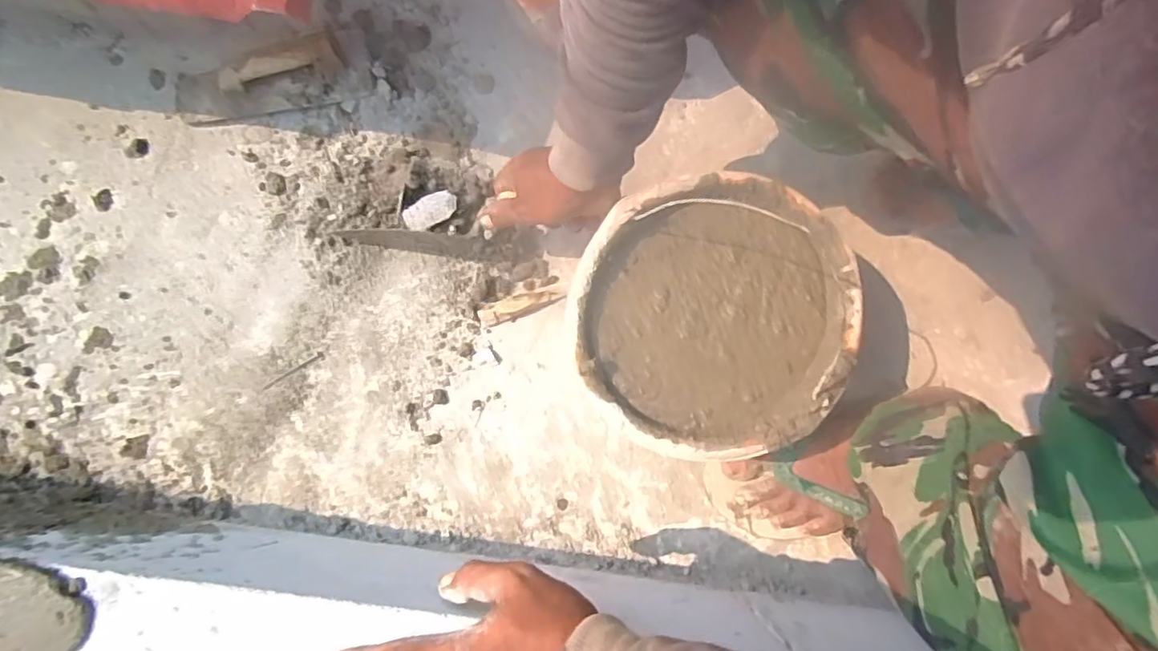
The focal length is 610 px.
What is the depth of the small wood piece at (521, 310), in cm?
68.6
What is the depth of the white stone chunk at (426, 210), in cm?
65.5
